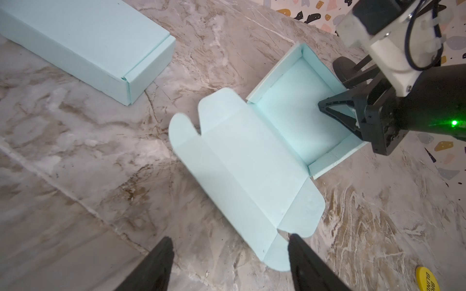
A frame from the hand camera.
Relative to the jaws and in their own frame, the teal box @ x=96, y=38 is 14.9 centimeters to the left, 11.3 centimeters up and 16.1 centimeters forward.
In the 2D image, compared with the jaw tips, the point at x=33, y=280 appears lower.
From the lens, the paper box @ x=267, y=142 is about 25.1 centimeters away.
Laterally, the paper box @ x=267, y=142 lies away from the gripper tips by 6.1 centimeters to the right.
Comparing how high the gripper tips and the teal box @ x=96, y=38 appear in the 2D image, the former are lower.
